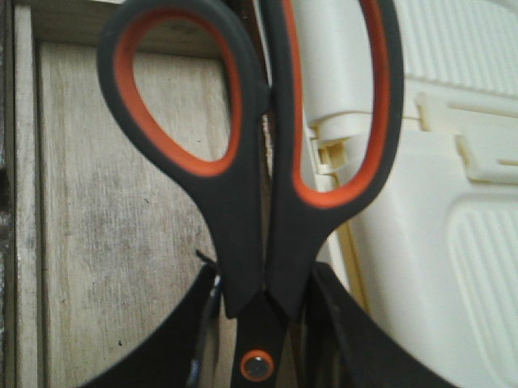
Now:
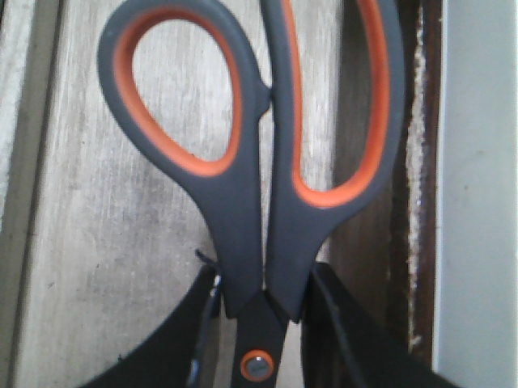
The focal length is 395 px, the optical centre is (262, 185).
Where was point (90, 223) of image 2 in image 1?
[83, 256]
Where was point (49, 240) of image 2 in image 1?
[57, 271]
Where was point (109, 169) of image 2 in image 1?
[90, 218]
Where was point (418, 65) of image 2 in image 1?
[266, 119]
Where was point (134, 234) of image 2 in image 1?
[115, 258]
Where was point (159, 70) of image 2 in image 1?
[113, 149]
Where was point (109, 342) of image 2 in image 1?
[110, 333]
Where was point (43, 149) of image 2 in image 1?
[42, 212]
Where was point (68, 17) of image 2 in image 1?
[45, 124]
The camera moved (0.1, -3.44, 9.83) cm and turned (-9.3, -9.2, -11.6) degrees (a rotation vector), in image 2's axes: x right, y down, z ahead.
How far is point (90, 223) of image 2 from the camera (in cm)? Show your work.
Match in image 1: (83, 256)
Lens distortion: small
Without the rotation = (83, 256) rotated by (9.3, 9.2, 11.6) degrees = (152, 161)
Shift in x = 152 - 90 = 62 px
Pixels from centre = 152 - 262 = -110 px
Depth = (focal length * move right - pixels from centre * move ahead) / shift = (395 * 0.1 - (-110) * 9.83) / 62 = (39.5 - (-1081.3)) / 62 = 1120.8 / 62 = 18.1 cm
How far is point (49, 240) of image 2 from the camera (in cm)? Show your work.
Match in image 1: (57, 271)
Lens distortion: small
Without the rotation = (57, 271) rotated by (9.3, 9.2, 11.6) degrees = (128, 169)
Shift in x = 128 - 49 = 79 px
Pixels from centre = 128 - 262 = -134 px
Depth = (focal length * move right - pixels from centre * move ahead) / shift = (395 * 0.1 - (-134) * 9.83) / 79 = (39.5 - (-1317.22)) / 79 = 1356.72 / 79 = 17.2 cm
